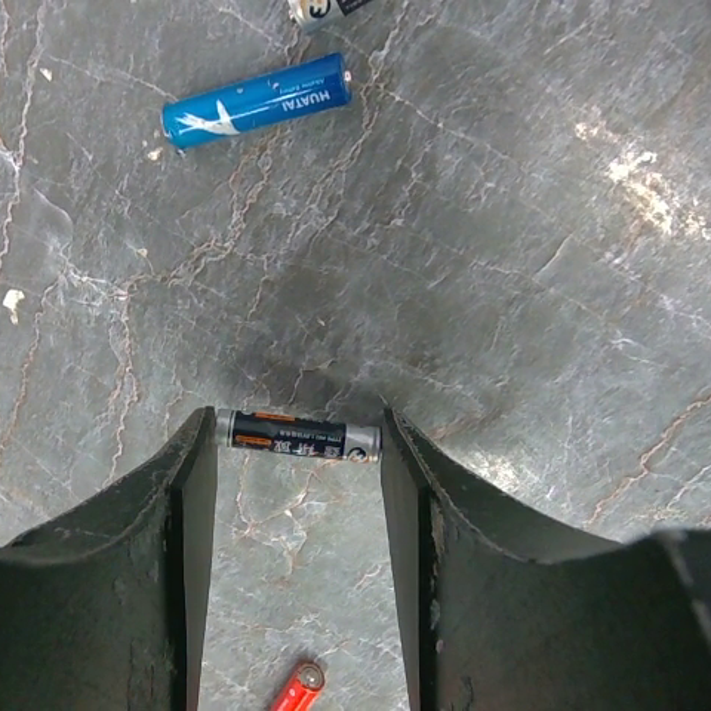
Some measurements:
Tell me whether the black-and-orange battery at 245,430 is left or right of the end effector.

Left

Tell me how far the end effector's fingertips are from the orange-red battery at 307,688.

0.093 m

